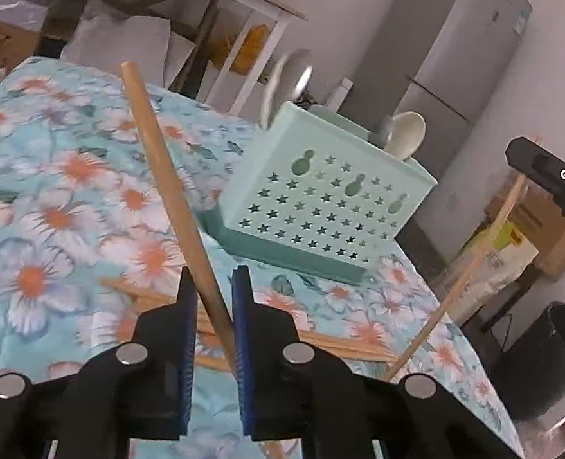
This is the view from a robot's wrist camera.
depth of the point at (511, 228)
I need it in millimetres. The point at (511, 228) sits about 1519 mm away.
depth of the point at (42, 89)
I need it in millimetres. The point at (42, 89) sits about 376 mm away.
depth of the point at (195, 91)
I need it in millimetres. The point at (195, 91) sits about 1820 mm away.
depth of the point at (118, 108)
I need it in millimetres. The point at (118, 108) sits about 395 mm away.
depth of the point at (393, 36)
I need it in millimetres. The point at (393, 36) sits about 2161 mm away.
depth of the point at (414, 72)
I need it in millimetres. The point at (414, 72) sits about 1956 mm away.
